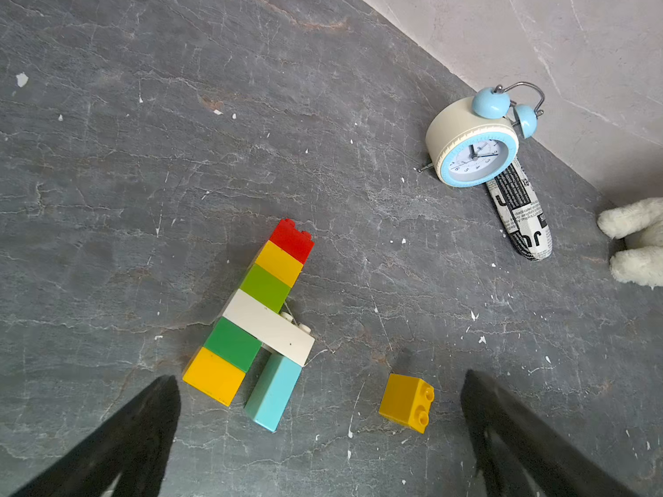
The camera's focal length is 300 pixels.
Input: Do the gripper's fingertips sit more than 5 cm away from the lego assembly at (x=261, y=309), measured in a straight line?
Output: yes
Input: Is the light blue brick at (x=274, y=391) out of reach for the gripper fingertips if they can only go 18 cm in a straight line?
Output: no
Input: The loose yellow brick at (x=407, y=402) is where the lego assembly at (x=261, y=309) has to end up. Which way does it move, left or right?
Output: right
